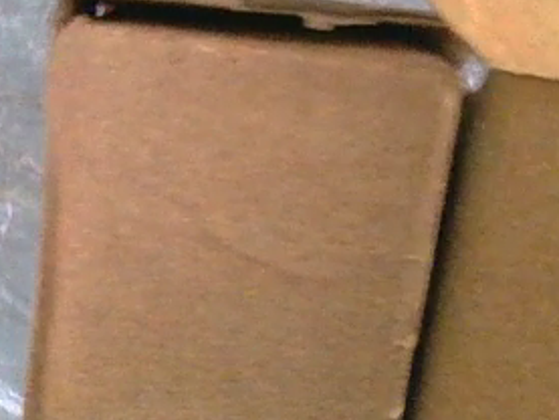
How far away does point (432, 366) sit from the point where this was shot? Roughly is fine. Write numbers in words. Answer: Seventy-one millimetres
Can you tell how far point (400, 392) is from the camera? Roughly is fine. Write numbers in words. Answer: Seventy-three millimetres
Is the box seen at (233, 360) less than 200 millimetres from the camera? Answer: Yes
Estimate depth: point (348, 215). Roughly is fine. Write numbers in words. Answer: Seventy millimetres
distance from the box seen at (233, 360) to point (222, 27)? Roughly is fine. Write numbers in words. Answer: Thirty-one millimetres
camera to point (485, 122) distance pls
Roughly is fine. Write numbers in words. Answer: Sixty-six millimetres
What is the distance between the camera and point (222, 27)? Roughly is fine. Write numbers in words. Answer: Seventy millimetres
